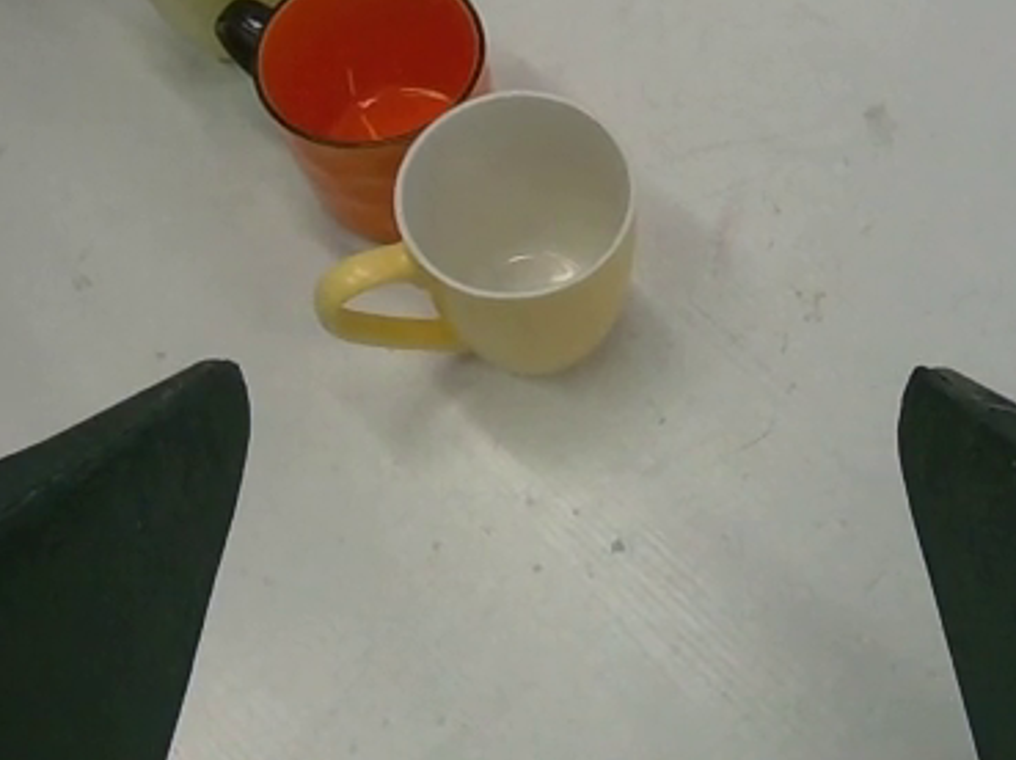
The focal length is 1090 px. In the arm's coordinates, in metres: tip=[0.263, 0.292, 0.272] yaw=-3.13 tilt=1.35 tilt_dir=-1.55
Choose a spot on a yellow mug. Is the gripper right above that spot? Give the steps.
Yellow mug: at (513, 229)
Going straight down, the gripper lands at: (617, 655)
Offset right in the picture ≈ -0.041 m
Offset up in the picture ≈ 0.161 m
Picture right, in the arm's axes = (cos(yaw), sin(yaw)) = (cos(-3.13), sin(-3.13)) = (-1.000, -0.012)
Picture up, in the arm's axes = (-sin(yaw), cos(yaw)) = (0.012, -1.000)
Move = offset right × picture right + offset up × picture up = -0.041 × (-1.000, -0.012) + 0.161 × (0.012, -1.000) = (0.043, -0.161) m
New position = tip + move = (0.263, 0.292) + (0.043, -0.161) = (0.306, 0.131) m
Length of the move = √(0.043² + (-0.161)²) = 0.167 m
Lined up (within 0.02 m)? 0.167 ≥ 0.02, so no
